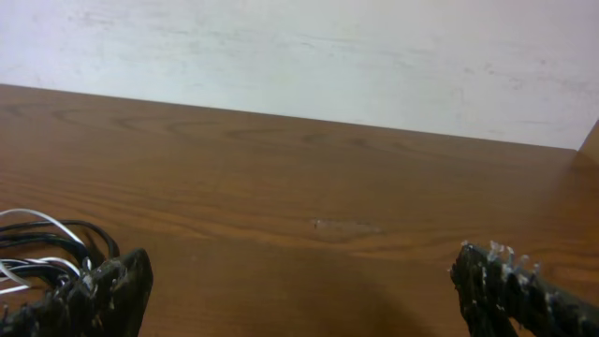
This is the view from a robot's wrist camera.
What is the remaining forward travel for the fingers to reach the wooden side board located at (x=300, y=219)?
23.0 cm in the pointing direction.
My fingers vs the wooden side board located at (x=300, y=219): how far apart, left to right?
Should be 0.3 cm right.
